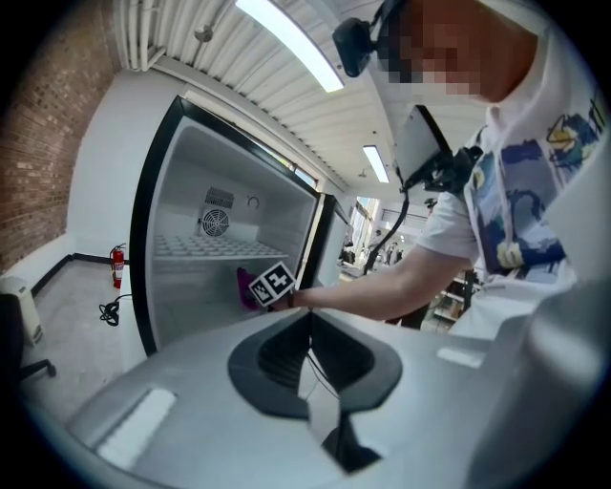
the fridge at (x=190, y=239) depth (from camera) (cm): 27.5
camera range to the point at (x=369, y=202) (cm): 440.6
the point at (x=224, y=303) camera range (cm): 40.5
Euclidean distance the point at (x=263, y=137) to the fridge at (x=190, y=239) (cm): 277.8
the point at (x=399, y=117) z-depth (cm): 126.4
